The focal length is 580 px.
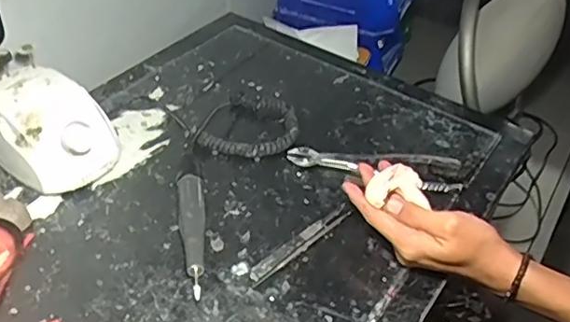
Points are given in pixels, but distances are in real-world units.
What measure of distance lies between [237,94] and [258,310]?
0.302 metres

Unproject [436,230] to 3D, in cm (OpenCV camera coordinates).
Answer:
(13.2, 6.0, 51.0)

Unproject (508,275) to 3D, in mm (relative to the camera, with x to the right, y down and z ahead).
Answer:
(194, 99, 508)

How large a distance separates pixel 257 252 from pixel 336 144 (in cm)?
18.9

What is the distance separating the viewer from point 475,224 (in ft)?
1.655

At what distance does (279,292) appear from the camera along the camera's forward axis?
1.734ft

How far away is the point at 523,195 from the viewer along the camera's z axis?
87.5 cm

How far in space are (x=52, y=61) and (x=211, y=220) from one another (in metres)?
0.286

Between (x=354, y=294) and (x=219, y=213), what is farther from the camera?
(x=219, y=213)

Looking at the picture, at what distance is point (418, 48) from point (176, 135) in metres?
0.550

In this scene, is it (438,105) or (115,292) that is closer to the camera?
(115,292)

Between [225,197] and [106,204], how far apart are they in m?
0.122

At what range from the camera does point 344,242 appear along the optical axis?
0.580m

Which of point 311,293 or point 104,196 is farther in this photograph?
point 104,196

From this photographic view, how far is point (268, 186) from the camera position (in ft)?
2.060

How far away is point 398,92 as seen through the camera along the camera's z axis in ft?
2.523

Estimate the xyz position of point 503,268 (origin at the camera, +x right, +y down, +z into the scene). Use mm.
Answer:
(188, 92, 505)

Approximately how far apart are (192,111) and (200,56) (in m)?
0.126

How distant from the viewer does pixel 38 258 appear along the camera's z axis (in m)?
0.535

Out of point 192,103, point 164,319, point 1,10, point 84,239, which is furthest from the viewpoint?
point 192,103

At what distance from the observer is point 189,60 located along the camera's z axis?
799 mm

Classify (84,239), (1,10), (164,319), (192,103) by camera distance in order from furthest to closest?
(192,103)
(1,10)
(84,239)
(164,319)

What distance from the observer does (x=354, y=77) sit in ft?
2.588
